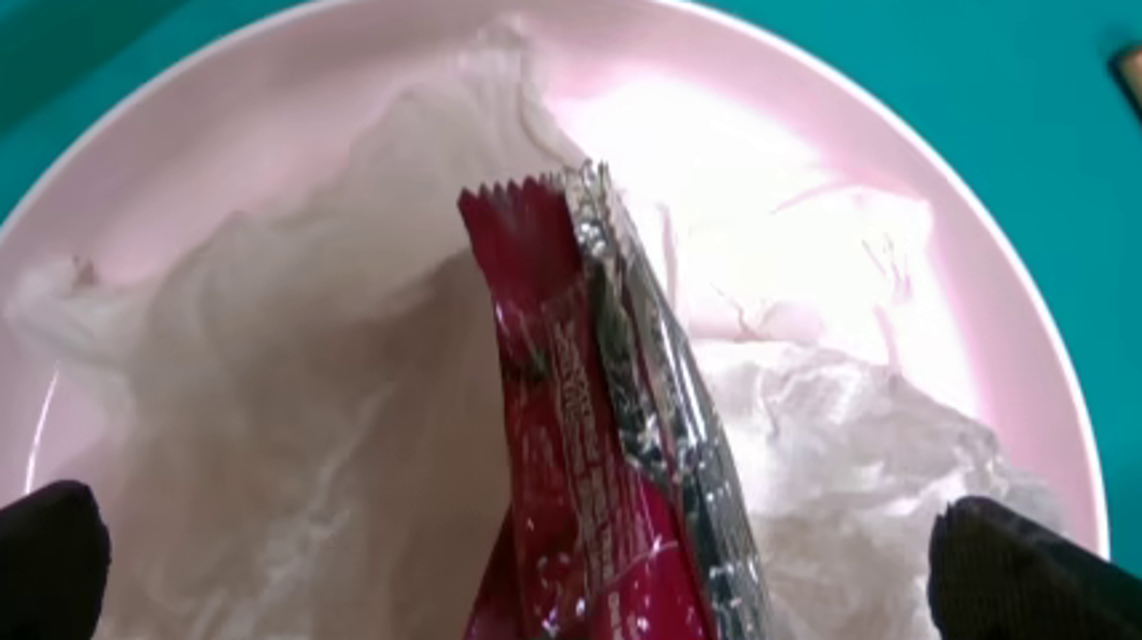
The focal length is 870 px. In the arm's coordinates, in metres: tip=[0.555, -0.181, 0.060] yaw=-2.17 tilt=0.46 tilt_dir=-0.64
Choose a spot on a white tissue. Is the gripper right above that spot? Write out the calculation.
White tissue: pixel (286, 366)
Spot straight below the gripper: (512, 519)
Gap right in the image ≈ -0.035 m
Gap up in the image ≈ 0.011 m
Image right, in the arm's axes = (cos(yaw), sin(yaw)) = (cos(-2.17), sin(-2.17)) = (-0.564, -0.826)
Image up, in the arm's axes = (-sin(yaw), cos(yaw)) = (0.826, -0.564)
Move = gap right × image right + gap up × image up = -0.035 × (-0.564, -0.826) + 0.011 × (0.826, -0.564) = (0.029, 0.023) m
Goal = tip + move = (0.555, -0.181) + (0.029, 0.023) = (0.584, -0.158) m
Distance to move = √(0.029² + 0.023²) = 0.037 m
Lined up (within 0.02 m)? 0.037 ≥ 0.02, so no
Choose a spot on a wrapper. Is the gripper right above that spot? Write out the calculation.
Wrapper: pixel (636, 553)
Spot straight below the gripper: (512, 519)
Gap right in the image ≈ 0.014 m
Gap up in the image ≈ -0.003 m
Image right, in the arm's axes = (cos(yaw), sin(yaw)) = (cos(-2.17), sin(-2.17)) = (-0.564, -0.826)
Image up, in the arm's axes = (-sin(yaw), cos(yaw)) = (0.826, -0.564)
Move = gap right × image right + gap up × image up = 0.014 × (-0.564, -0.826) + (-0.003) × (0.826, -0.564) = (-0.010, -0.010) m
Goal = tip + move = (0.555, -0.181) + (-0.010, -0.010) = (0.545, -0.191) m
Distance to move = √((-0.010)² + (-0.010)²) = 0.014 m
Lined up (within 0.02 m)? 0.014 < 0.02, so yes
